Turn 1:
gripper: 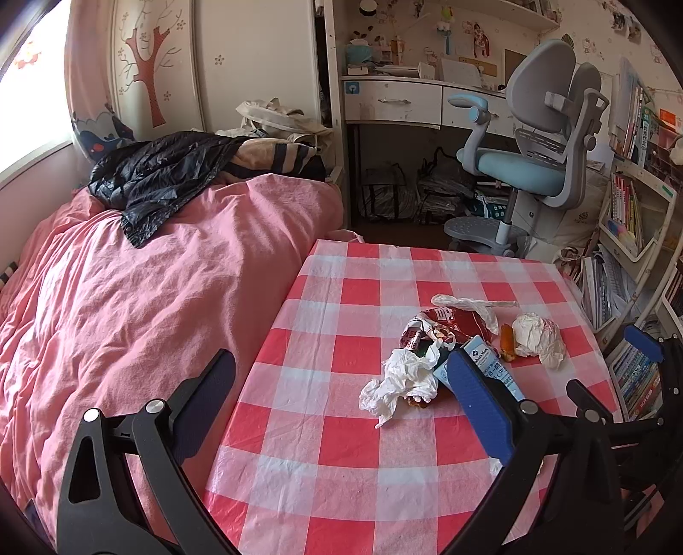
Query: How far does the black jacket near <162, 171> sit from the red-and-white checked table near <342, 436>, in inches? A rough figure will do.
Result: 29 in
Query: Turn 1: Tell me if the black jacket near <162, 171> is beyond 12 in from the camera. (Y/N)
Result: Y
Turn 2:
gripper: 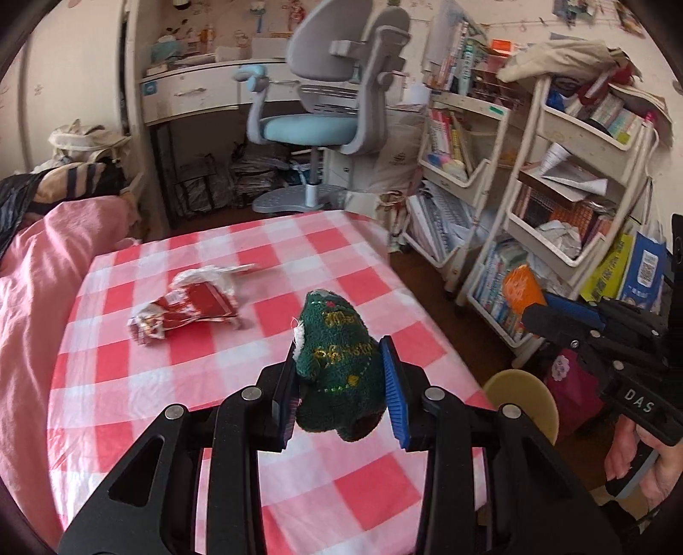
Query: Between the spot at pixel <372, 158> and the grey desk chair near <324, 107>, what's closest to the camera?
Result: the grey desk chair near <324, 107>
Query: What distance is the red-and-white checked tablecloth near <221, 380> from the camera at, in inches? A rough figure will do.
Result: 9 in
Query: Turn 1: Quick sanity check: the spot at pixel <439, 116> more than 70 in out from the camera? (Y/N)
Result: N
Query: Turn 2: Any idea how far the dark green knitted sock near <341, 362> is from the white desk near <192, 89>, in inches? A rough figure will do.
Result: 45 in
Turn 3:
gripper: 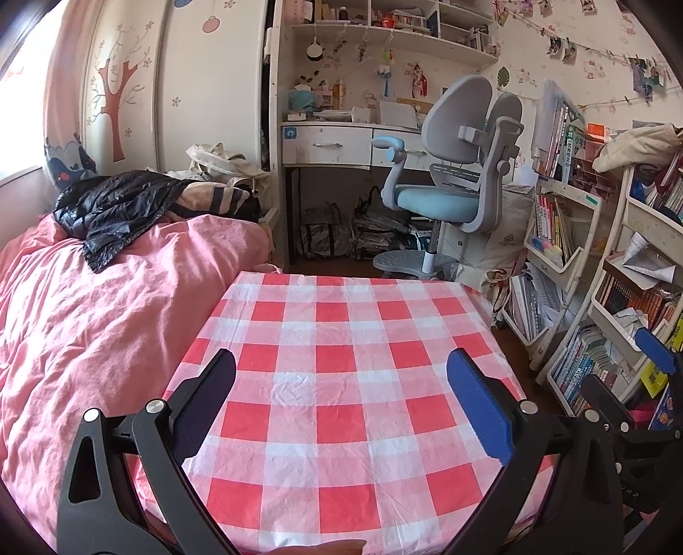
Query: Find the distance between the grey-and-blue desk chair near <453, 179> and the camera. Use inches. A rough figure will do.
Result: 29 in
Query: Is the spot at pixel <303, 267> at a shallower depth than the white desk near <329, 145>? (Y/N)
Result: N
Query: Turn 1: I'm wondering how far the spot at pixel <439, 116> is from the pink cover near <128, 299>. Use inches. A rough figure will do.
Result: 46 in
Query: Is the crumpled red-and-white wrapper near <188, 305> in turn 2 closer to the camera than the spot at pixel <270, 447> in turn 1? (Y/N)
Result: N
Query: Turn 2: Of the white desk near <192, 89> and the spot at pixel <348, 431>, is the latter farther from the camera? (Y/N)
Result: N
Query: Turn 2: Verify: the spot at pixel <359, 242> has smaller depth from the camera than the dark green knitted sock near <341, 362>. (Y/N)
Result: N
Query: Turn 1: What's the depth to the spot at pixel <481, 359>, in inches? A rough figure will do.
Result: 8 in
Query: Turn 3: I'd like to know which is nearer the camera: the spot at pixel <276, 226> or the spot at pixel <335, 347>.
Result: the spot at pixel <335, 347>
